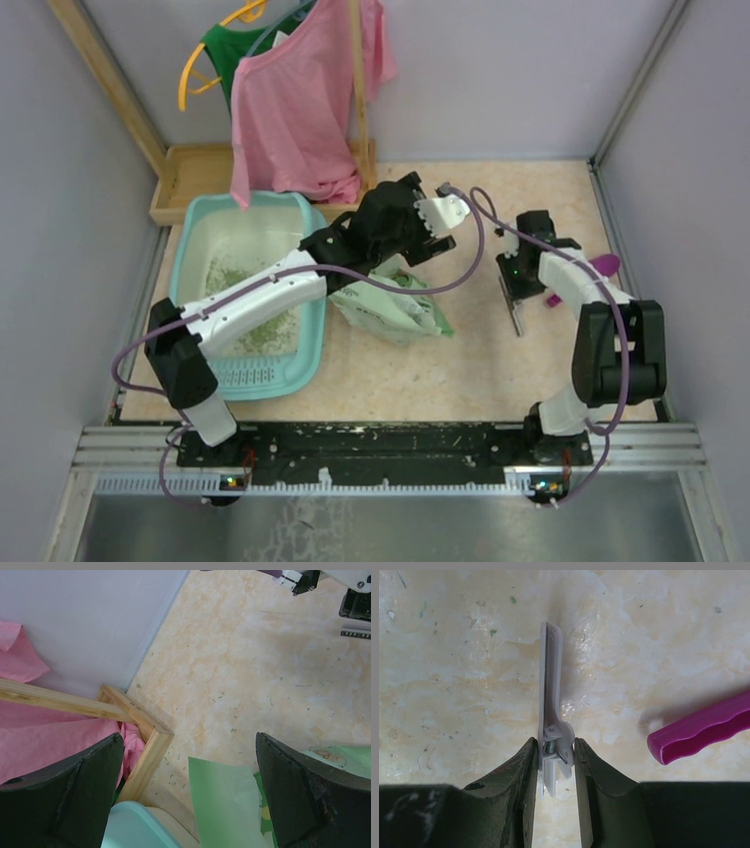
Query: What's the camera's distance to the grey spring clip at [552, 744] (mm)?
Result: 142 millimetres
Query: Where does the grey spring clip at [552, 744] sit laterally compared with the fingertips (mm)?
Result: left: 4 millimetres
